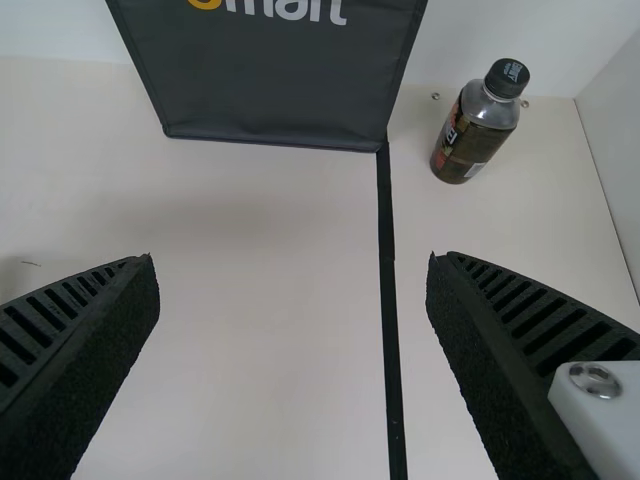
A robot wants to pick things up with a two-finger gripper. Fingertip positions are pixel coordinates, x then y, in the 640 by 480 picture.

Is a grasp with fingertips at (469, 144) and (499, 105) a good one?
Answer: No

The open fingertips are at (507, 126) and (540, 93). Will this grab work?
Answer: No

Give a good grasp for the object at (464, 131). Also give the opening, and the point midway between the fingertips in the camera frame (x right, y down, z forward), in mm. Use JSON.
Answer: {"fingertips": [[461, 76], [530, 117]], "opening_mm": 85, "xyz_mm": [187, -154, 419]}

